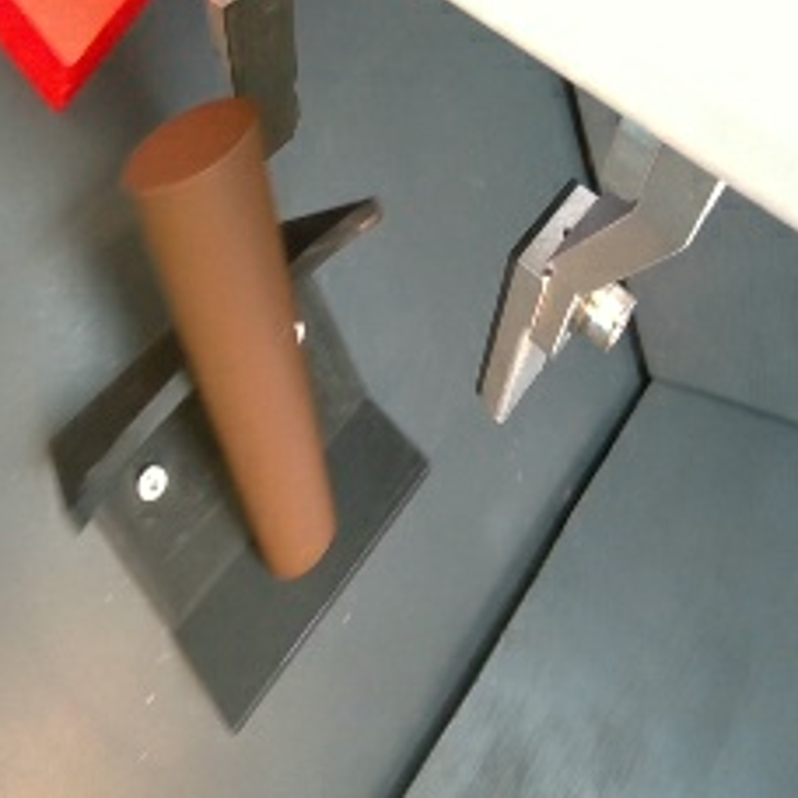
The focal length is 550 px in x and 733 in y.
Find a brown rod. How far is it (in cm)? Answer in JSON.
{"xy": [201, 183], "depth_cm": 12.2}
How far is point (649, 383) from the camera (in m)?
0.419
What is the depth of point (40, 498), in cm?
20.3
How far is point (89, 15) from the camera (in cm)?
16.0
